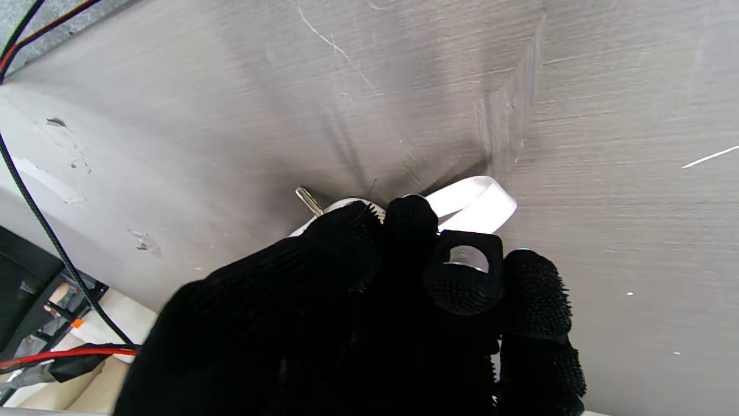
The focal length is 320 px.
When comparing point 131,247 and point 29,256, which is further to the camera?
point 29,256

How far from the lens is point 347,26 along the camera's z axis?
15.9 centimetres

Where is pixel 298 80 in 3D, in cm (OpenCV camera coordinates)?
(-3.9, -8.6, 19.3)

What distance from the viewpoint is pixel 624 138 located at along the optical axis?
0.530ft

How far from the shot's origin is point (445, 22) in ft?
0.47

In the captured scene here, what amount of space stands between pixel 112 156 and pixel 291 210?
207 mm

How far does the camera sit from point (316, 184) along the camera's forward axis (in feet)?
0.89

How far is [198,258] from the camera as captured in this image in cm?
51.6

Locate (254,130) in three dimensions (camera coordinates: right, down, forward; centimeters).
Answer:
(-8.2, -6.9, 24.1)

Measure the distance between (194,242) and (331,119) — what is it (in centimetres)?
36.0

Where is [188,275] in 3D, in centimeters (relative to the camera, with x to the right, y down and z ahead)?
(-33.4, 10.5, 60.8)

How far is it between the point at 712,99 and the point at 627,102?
1.23 inches

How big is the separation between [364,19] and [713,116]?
16.8cm

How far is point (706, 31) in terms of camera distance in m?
0.12

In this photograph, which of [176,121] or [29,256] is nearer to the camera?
[176,121]

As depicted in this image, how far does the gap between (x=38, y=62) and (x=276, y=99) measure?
21.5 cm

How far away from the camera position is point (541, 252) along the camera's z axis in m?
0.25

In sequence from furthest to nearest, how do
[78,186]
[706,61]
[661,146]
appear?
[78,186] → [661,146] → [706,61]

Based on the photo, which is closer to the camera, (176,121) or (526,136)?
(526,136)

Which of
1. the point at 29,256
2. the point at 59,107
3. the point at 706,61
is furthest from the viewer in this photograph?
the point at 29,256

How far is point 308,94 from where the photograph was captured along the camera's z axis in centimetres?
19.9

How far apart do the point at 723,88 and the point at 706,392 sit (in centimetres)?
41.8

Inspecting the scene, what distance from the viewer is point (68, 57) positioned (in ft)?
0.78
